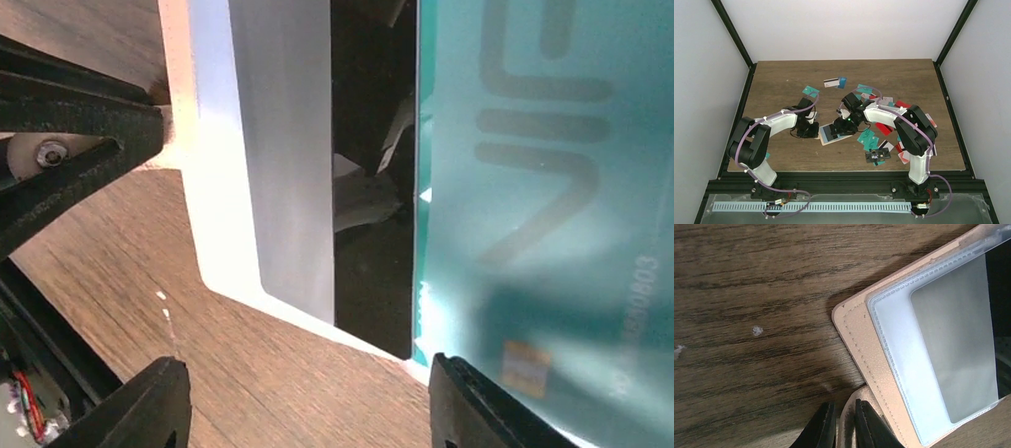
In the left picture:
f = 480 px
### Shift needed to aim at the teal card near (562, 138), excluding any forward motion? [mm] Roughly is fine. Count right and down as positive.
(40, -50)

### Depth reading at the teal card near (562, 138)? [mm] Roughly is fine.
76

